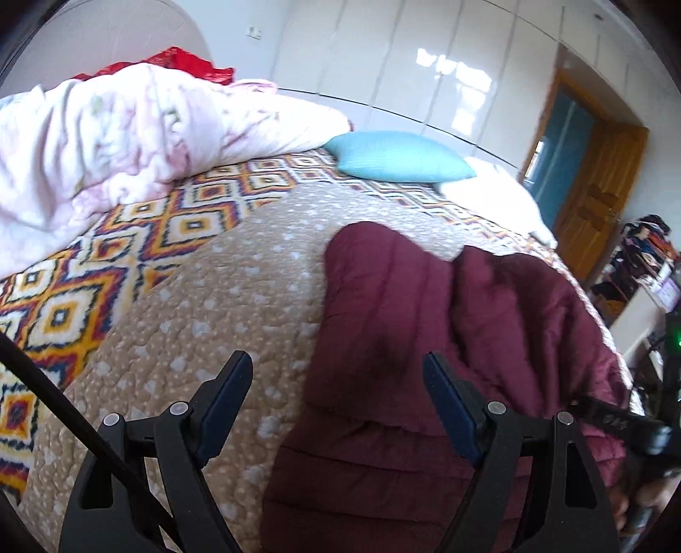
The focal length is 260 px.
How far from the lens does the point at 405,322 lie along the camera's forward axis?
0.593ft

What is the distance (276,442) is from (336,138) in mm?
922

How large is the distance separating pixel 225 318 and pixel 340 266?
11.0 cm

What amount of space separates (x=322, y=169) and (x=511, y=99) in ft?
5.972

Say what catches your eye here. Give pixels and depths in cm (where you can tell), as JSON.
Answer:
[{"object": "dark maroon quilted jacket", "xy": [404, 298], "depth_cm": 19.4}, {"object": "beige dotted bedspread", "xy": [213, 298], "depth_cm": 22.7}, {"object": "teal pillow", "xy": [400, 158], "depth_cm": 64.9}, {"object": "wooden door", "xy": [596, 204]}, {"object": "diamond-patterned blanket", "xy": [85, 277]}, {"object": "pink-white quilt", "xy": [107, 149]}]

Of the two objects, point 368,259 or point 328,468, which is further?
point 368,259

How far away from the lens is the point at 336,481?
114 mm

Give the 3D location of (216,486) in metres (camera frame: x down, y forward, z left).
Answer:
(0.124, 0.111, 0.074)

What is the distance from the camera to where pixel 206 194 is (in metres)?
0.418

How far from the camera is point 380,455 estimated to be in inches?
5.15

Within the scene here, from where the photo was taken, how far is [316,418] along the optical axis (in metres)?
0.137

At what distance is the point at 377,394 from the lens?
14.7 cm

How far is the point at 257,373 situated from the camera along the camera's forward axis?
0.602 ft

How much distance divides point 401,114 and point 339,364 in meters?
2.010

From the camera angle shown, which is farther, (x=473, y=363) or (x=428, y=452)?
(x=473, y=363)

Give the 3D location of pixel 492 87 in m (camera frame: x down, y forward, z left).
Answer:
(-1.460, 1.274, -1.149)

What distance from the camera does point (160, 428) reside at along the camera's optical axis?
5.6 cm

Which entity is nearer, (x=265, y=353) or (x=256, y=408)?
(x=256, y=408)
